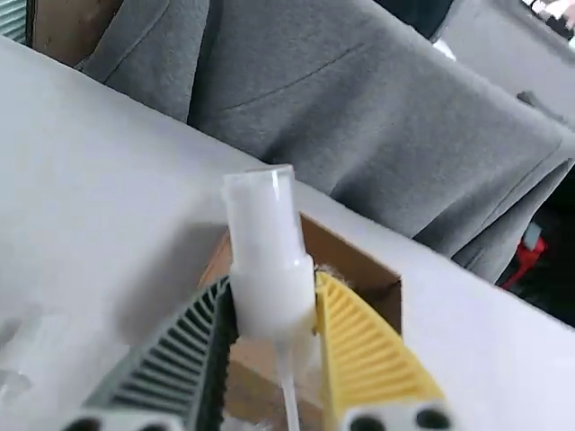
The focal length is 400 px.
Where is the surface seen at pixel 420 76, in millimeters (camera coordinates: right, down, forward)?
(139, -148, 427)

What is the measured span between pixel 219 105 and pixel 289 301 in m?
0.410

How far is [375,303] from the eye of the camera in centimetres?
39.8

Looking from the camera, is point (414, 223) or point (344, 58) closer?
point (344, 58)

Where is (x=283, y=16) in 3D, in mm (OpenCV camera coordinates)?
(-5, -202, 408)

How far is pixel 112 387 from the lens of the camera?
82 millimetres

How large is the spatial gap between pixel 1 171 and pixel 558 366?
2.046ft

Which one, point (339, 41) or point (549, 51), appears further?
point (549, 51)

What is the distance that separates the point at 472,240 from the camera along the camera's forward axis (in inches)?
22.83

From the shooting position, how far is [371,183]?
1.702ft

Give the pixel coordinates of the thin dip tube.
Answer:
(289, 407)

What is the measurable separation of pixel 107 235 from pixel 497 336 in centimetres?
43.7

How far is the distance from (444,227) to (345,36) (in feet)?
0.979

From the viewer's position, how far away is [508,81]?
2.241 m

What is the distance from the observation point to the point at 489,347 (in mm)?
455

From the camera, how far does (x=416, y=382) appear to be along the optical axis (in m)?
0.087

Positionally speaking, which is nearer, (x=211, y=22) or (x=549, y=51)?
(x=211, y=22)

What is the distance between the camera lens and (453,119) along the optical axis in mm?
458
